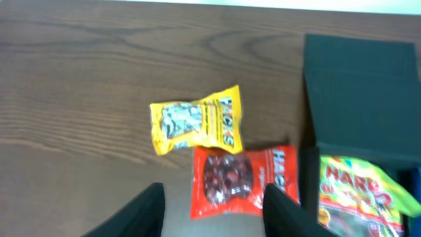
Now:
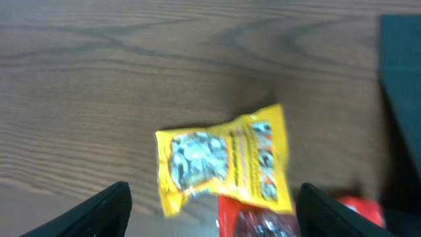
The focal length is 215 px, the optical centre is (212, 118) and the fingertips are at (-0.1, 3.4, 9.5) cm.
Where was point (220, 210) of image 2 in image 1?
[195, 157]
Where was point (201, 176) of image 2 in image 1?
[183, 130]
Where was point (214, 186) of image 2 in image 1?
[192, 136]
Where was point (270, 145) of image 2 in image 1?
[230, 112]
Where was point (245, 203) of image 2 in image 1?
[212, 147]
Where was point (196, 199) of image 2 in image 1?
[178, 149]
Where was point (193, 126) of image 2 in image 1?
[178, 100]
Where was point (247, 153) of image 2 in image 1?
[215, 116]
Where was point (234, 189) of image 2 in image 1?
[205, 137]
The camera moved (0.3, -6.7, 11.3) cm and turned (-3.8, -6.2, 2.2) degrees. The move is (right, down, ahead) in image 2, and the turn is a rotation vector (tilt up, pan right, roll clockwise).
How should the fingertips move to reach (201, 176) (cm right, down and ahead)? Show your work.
In image 1: (183, 130)
Lens distortion: small
Corrected for the turn = (183, 130) rotated by (3.8, 6.2, -2.2) degrees = (207, 116)
Shift in y = 116 − 176 = -60 px
Pixels from centre = 116 − 118 = -2 px
Depth = (focal length × move down − pixels from centre × move ahead) / shift = (215 × (-6.7) − (-2) × 11.3) / (-60) = (-1440.5 − (-22.6)) / (-60) = -1417.9 / (-60) = 23.6 cm
Right of the camera = (x − centre x) × depth / focal length = (201 − 212) × 23.6 / 215 = -1.2 cm
Down from the camera = (y − centre y) × depth / focal length = (176 − 118) × 23.6 / 215 = 6.4 cm
Offset = (right, down, depth) − fingertips = (-1.2, 6.4, 23.6) − (-0.1, 3.4, 9.5) = (-1.1, 3.0, 14.1) cm
Between the fingers? no
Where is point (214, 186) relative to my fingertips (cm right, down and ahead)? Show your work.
In image 1: (192, 136)
Lens distortion: small
Corrected for the turn = (192, 136) rotated by (3.8, 6.2, -2.2) degrees = (216, 122)
Shift in y = 122 − 186 = -64 px
Pixels from centre = 122 − 118 = 4 px
Depth = (focal length × move down − pixels from centre × move ahead) / shift = (215 × (-6.7) − 4 × 11.3) / (-64) = (-1440.5 − 45.2) / (-64) = -1485.7 / (-64) = 23.2 cm
Right of the camera = (x − centre x) × depth / focal length = (214 − 212) × 23.2 / 215 = 0.2 cm
Down from the camera = (y − centre y) × depth / focal length = (186 − 118) × 23.2 / 215 = 7.3 cm
Offset = (right, down, depth) − fingertips = (0.2, 7.3, 23.2) − (-0.1, 3.4, 9.5) = (0.3, 3.9, 13.7) cm
Between the fingers? no
